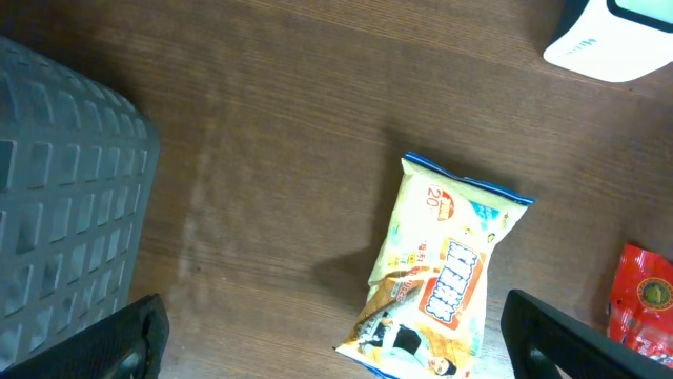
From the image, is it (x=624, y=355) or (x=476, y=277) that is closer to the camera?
(x=624, y=355)

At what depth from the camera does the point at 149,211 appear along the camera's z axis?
357mm

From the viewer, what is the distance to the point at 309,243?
1.174ft

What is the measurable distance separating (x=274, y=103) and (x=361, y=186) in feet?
0.401

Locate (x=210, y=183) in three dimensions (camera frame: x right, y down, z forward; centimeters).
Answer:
(-13.2, -0.7, 35.4)

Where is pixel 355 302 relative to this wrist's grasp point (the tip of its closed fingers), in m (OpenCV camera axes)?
(0.020, 0.086, 0.267)

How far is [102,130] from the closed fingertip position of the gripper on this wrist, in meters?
0.230

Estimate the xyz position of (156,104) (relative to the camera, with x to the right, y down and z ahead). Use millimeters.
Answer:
(-187, -88, 349)

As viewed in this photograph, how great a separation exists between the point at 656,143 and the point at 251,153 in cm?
41.5

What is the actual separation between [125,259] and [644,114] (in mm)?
537

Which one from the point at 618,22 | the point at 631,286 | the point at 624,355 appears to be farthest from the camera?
the point at 631,286

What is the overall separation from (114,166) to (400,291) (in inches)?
10.65

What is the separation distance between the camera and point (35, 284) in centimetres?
20.3

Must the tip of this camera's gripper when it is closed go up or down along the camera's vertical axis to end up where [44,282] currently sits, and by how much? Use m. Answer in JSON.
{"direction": "down", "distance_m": 0.024}

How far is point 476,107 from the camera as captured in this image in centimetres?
34.6

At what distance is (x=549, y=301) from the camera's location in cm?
36.0

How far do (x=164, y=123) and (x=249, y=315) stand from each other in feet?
0.721

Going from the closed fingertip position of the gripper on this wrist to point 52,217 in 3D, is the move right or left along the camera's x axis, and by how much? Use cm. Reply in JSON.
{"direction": "left", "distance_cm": 17.2}

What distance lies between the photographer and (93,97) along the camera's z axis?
0.766ft

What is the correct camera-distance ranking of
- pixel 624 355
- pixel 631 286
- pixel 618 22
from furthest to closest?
pixel 631 286
pixel 618 22
pixel 624 355

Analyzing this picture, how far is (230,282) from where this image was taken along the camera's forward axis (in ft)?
1.188

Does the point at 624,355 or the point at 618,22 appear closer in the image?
the point at 624,355

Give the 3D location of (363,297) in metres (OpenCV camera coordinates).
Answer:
(0.027, 0.114, 0.362)

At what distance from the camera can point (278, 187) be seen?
354 mm

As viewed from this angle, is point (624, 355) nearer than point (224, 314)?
Yes

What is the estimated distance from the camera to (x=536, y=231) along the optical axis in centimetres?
35.4

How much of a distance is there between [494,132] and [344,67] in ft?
0.547
